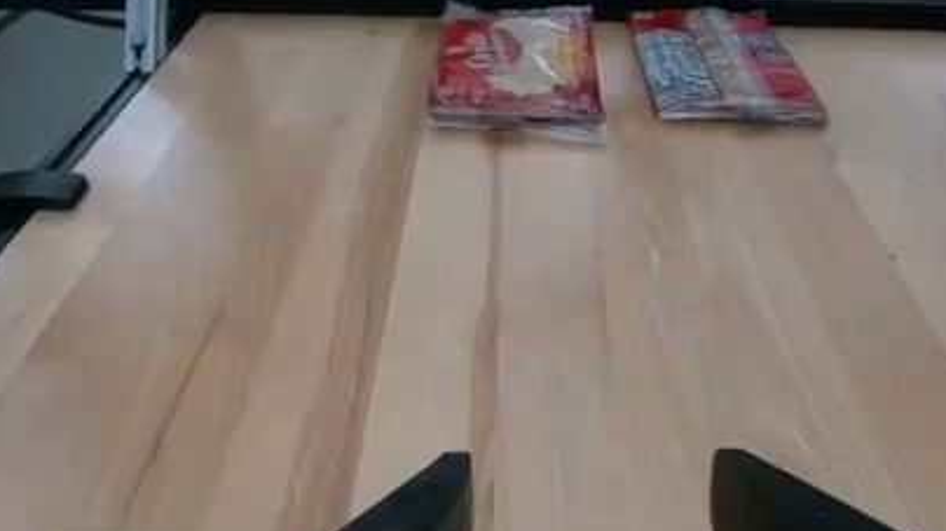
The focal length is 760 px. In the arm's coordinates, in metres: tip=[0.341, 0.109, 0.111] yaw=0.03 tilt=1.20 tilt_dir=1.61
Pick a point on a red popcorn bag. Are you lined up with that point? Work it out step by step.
Red popcorn bag: pixel (516, 64)
Spot straight below the gripper: below the image
Gap right in the image ~ -0.018 m
Gap up in the image ~ 0.406 m
Image right, in the arm's axes = (cos(yaw), sin(yaw)) = (cos(0.03), sin(0.03)) = (1.000, 0.030)
Image up, in the arm's axes = (-sin(yaw), cos(yaw)) = (-0.030, 1.000)
Move = gap right * image right + gap up * image up = -0.018 * (1.000, 0.030) + 0.406 * (-0.030, 1.000) = (-0.030, 0.405) m
Target = tip + move = (0.341, 0.109) + (-0.030, 0.405) = (0.311, 0.514) m
Length of the move = sqrt((-0.030)**2 + 0.405**2) = 0.406 m
Lined up (within 0.02 m)? 0.406 >= 0.02, so no
